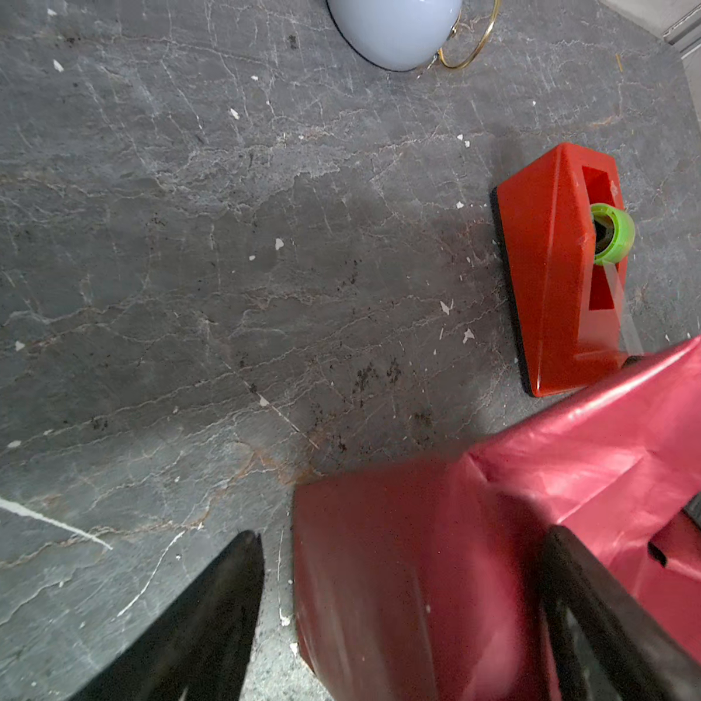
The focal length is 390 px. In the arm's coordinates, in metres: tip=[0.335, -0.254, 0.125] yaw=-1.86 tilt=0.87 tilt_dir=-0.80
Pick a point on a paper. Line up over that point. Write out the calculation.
Paper: at (448, 547)
Spot straight below the gripper: (398, 558)
Offset right in the picture ≈ 0.003 m
Offset up in the picture ≈ 0.005 m
Picture right, in the arm's axes = (cos(yaw), sin(yaw)) = (cos(-1.86), sin(-1.86)) = (-0.285, -0.958)
Picture up, in the arm's axes = (-sin(yaw), cos(yaw)) = (0.958, -0.285)
Move = offset right · picture right + offset up · picture up = 0.003 · (-0.285, -0.958) + 0.005 · (0.958, -0.285) = (0.004, -0.004) m
New position = tip + move = (0.335, -0.254) + (0.004, -0.004) = (0.339, -0.258) m
Distance to move = √(0.004² + (-0.004)²) = 0.006 m
Lined up before the move (within 0.02 m)? 0.006 < 0.02, so yes
